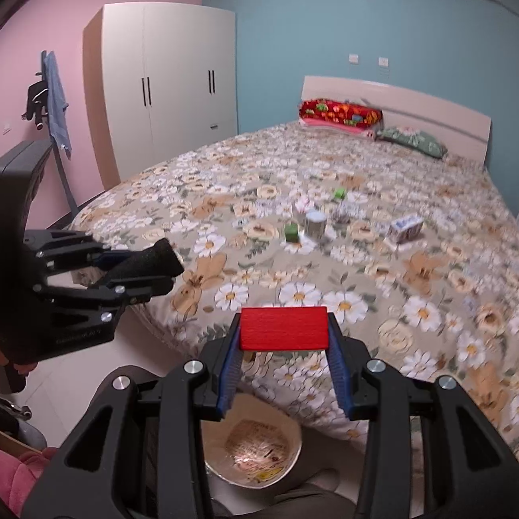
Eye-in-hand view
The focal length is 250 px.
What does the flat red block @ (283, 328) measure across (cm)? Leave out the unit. 1.9
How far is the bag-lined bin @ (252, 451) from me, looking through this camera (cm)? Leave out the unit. 61.3
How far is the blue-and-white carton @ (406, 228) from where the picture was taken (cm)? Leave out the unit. 57.1
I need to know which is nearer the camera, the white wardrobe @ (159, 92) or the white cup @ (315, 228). white cup
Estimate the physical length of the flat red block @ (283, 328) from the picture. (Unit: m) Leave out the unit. 0.039
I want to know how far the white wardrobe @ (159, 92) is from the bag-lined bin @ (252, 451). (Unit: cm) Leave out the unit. 253.8
